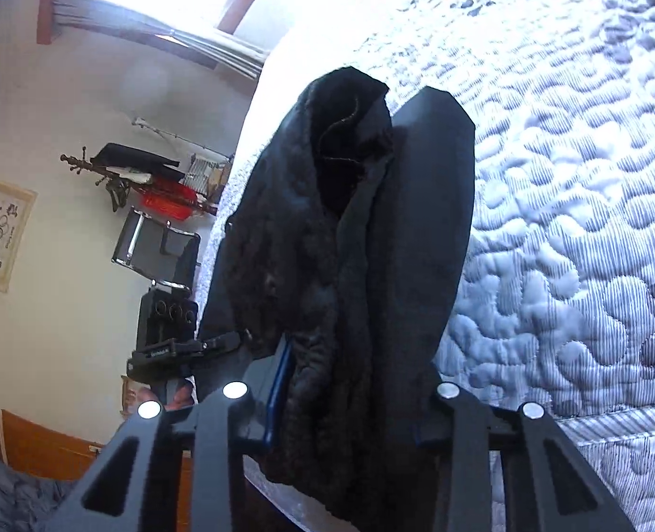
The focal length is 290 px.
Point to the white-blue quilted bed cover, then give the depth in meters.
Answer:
(588, 219), 0.102 meters

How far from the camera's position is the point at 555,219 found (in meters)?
0.12

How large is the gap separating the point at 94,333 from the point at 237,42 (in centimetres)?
243.6

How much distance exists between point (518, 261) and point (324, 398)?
12.3 centimetres

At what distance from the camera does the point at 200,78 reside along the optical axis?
6.350ft

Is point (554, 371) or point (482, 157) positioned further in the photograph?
point (482, 157)

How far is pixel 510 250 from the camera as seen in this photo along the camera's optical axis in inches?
5.64

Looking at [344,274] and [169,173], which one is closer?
[344,274]

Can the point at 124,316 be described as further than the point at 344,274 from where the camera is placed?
Yes

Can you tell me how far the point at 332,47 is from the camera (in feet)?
1.98

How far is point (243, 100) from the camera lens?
2192 mm

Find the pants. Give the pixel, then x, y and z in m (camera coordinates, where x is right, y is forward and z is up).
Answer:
[336,257], at (0.003, 0.101, 0.003)

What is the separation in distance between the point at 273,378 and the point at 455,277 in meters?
0.07

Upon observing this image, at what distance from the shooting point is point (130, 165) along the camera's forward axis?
5.931 ft

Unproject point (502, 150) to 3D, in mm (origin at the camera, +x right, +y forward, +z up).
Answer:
(113, 156, 76)

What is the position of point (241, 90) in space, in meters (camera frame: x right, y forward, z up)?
(-0.746, 2.089, 1.478)

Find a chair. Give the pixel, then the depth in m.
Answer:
(159,246), 1.990 m

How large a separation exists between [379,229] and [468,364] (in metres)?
0.11

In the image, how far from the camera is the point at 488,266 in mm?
153

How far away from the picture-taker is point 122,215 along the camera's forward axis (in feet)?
6.65
